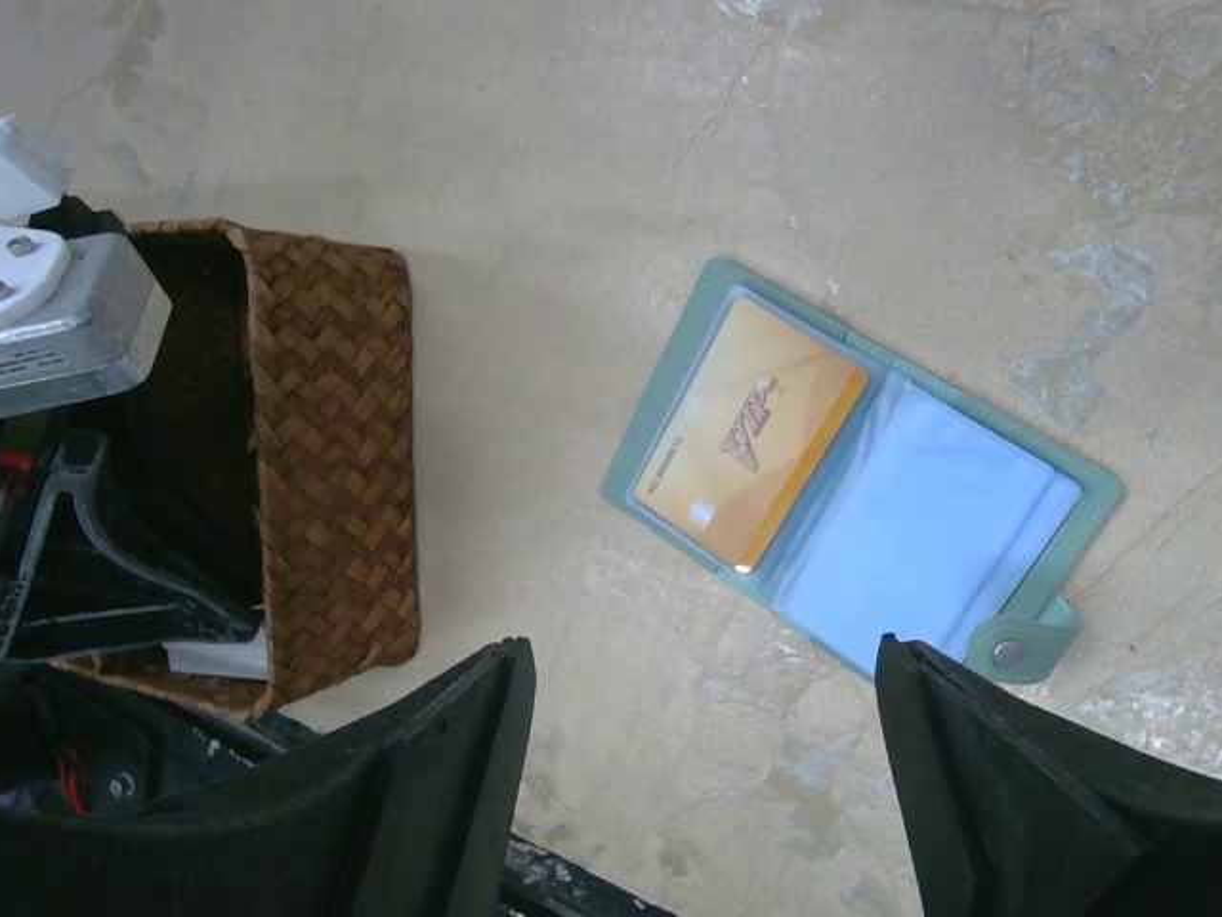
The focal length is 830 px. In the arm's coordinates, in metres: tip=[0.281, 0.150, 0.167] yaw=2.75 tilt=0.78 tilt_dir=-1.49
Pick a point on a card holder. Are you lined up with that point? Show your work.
Card holder: at (925, 514)
Going straight down, the gripper lands at: (888, 549)
Offset right in the image ≈ 0.013 m
Offset up in the image ≈ 0.013 m
Image right, in the arm's axes = (cos(yaw), sin(yaw)) = (cos(2.75), sin(2.75)) = (-0.924, 0.382)
Image up, in the arm's axes = (-sin(yaw), cos(yaw)) = (-0.382, -0.924)
Move = offset right · image right + offset up · image up = 0.013 · (-0.924, 0.382) + 0.013 · (-0.382, -0.924) = (-0.017, -0.007) m
Target = tip + move = (0.281, 0.150) + (-0.017, -0.007) = (0.264, 0.143) m
Length of the move = √((-0.017)² + (-0.007)²) = 0.018 m
Lined up (within 0.02 m)? 0.018 < 0.02, so yes
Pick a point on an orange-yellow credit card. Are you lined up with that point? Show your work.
Orange-yellow credit card: at (772, 392)
Going straight down, the gripper lands at: (888, 549)
Offset right in the image ≈ -0.040 m
Offset up in the image ≈ 0.055 m
Image right, in the arm's axes = (cos(yaw), sin(yaw)) = (cos(2.75), sin(2.75)) = (-0.924, 0.382)
Image up, in the arm's axes = (-sin(yaw), cos(yaw)) = (-0.382, -0.924)
Move = offset right · image right + offset up · image up = -0.040 · (-0.924, 0.382) + 0.055 · (-0.382, -0.924) = (0.016, -0.066) m
Target = tip + move = (0.281, 0.150) + (0.016, -0.066) = (0.297, 0.084) m
Length of the move = √(0.016² + (-0.066)²) = 0.068 m
Lined up (within 0.02 m)? 0.068 ≥ 0.02, so no
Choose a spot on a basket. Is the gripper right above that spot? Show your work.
Basket: at (289, 325)
Going straight down, the gripper lands at: (888, 549)
Offset right in the image ≈ -0.211 m
Offset up in the image ≈ 0.082 m
Image right, in the arm's axes = (cos(yaw), sin(yaw)) = (cos(2.75), sin(2.75)) = (-0.924, 0.382)
Image up, in the arm's axes = (-sin(yaw), cos(yaw)) = (-0.382, -0.924)
Move = offset right · image right + offset up · image up = -0.211 · (-0.924, 0.382) + 0.082 · (-0.382, -0.924) = (0.164, -0.156) m
Target = tip + move = (0.281, 0.150) + (0.164, -0.156) = (0.445, -0.006) m
Length of the move = √(0.164² + (-0.156)²) = 0.226 m
Lined up (within 0.02 m)? 0.226 ≥ 0.02, so no
